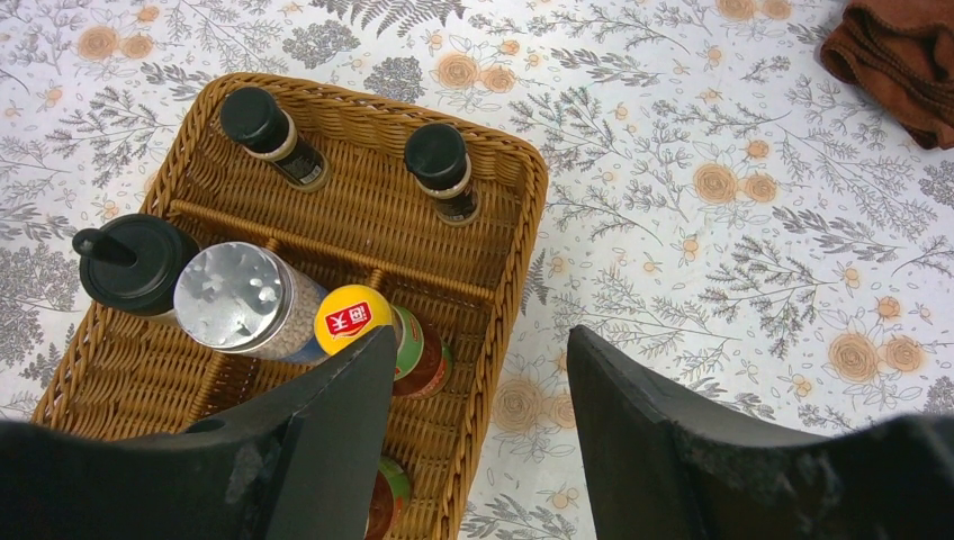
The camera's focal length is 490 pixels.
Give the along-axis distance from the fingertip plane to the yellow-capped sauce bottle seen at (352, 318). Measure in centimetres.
3.5 centimetres
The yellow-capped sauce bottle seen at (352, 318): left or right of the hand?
Left
